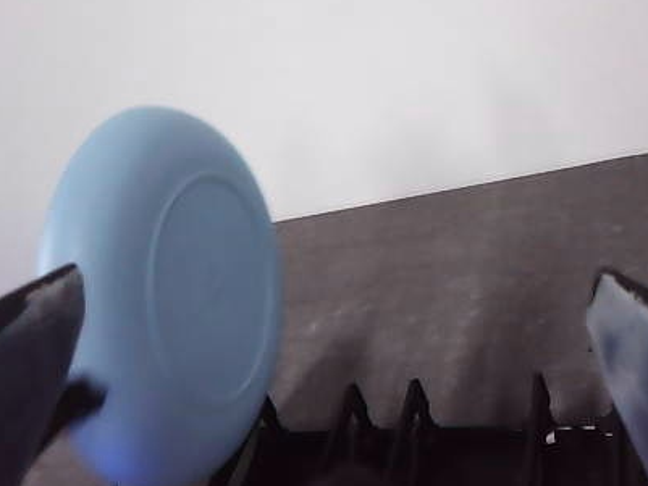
How far forward along the gripper's pointing direction does the blue plate at [157, 210] sit relative to the gripper's fingertips?
(a) 12.5 centimetres
(b) 19.3 centimetres
b
Give the lateral move that would center the gripper on the blue plate at [157, 210].
(a) 8.6 centimetres right
(b) 8.6 centimetres left
b
